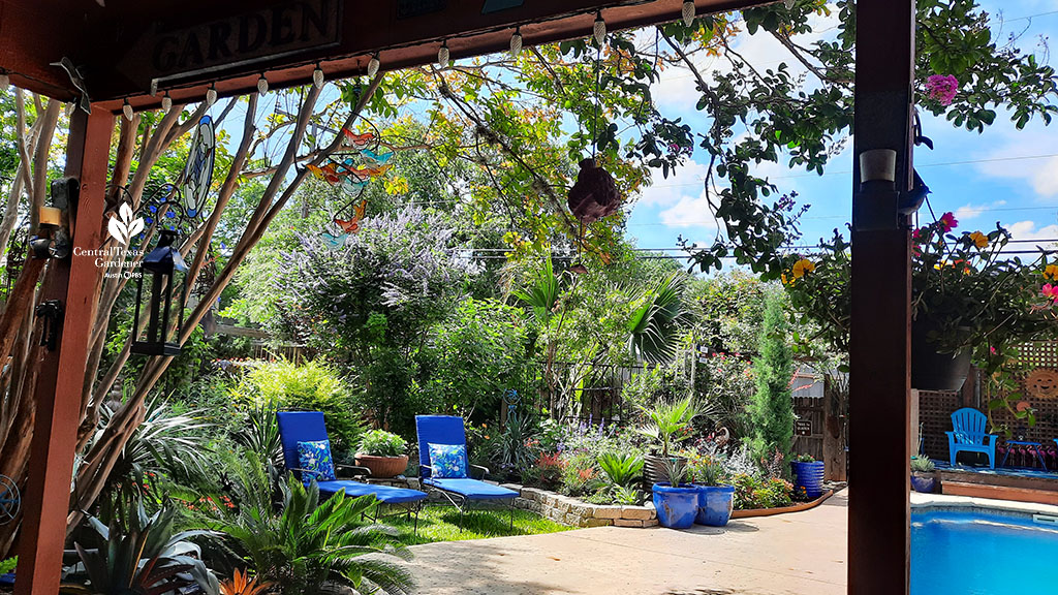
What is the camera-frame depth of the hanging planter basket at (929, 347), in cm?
190.1
